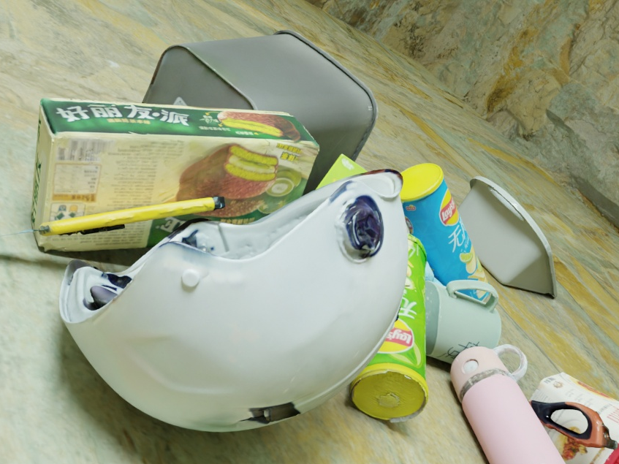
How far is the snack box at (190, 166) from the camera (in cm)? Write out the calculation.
Edges: (33, 169), (306, 186)
Actual size parallel to the image plane ≈ 24.3 cm
Apparent size = sqrt((306 - 33)^2 + (186 - 169)^2) = 274 px
Focal length ≈ 670 px
Depth = focal length * actual size / apparent size = 670 * 24.3 / 274 = 59.4 cm
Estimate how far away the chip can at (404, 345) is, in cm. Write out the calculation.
Edges: (421, 243), (357, 409)
Actual size parallel to the image plane ≈ 18.3 cm
Apparent size = sqrt((421 - 357)^2 + (409 - 243)^2) = 178 px
Depth = focal length * actual size / apparent size = 670 * 18.3 / 178 = 68.9 cm
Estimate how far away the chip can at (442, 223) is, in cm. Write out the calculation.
Edges: (413, 165), (461, 279)
Actual size parallel to the image plane ≈ 16.6 cm
Apparent size = sqrt((461 - 413)^2 + (279 - 165)^2) = 124 px
Depth = focal length * actual size / apparent size = 670 * 16.6 / 124 = 89.7 cm
